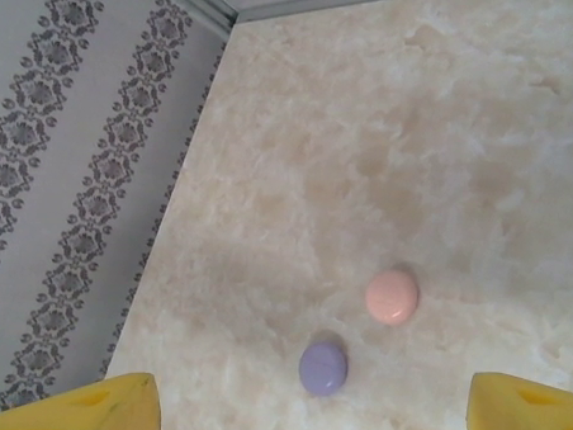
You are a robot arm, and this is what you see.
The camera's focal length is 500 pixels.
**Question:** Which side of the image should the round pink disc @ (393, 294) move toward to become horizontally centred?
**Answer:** Left.

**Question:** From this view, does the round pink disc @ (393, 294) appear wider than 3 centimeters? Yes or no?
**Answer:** Yes.

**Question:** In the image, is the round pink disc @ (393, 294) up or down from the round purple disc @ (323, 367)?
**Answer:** Up.

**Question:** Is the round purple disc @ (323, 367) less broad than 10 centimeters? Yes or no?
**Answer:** Yes.

